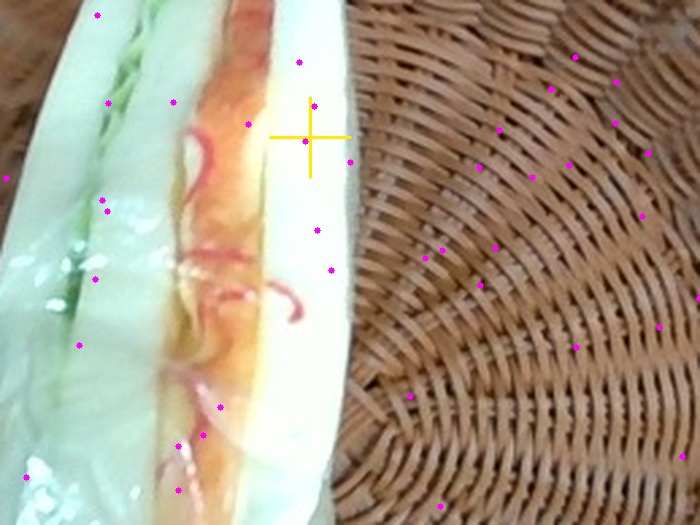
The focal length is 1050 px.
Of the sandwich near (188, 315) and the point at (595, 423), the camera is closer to the sandwich near (188, 315).
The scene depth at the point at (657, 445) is 28.2 cm.
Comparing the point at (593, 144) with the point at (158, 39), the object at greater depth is the point at (593, 144).
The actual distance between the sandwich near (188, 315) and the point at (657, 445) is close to 18.8 cm.
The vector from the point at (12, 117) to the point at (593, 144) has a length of 15.2 cm.
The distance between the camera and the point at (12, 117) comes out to 26.8 cm.
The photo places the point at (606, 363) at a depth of 27.7 cm.
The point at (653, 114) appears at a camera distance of 26.4 cm.
